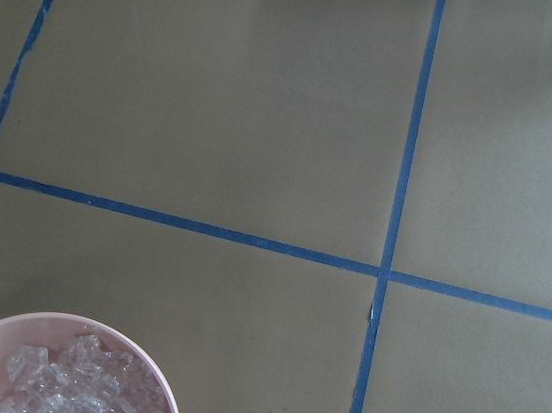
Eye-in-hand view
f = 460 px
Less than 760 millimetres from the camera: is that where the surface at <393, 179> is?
yep
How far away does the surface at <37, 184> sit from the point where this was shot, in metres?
Roughly 0.447 metres.
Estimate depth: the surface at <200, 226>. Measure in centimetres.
The surface at <200, 226> sits about 44.3 centimetres away.
